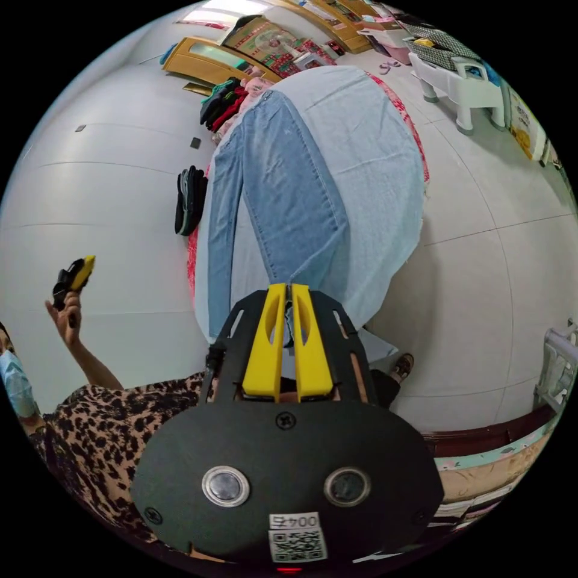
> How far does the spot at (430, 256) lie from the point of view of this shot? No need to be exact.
roughly 67 cm
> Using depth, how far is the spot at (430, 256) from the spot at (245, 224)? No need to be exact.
roughly 89 cm
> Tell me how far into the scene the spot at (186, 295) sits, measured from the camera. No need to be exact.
roughly 110 cm
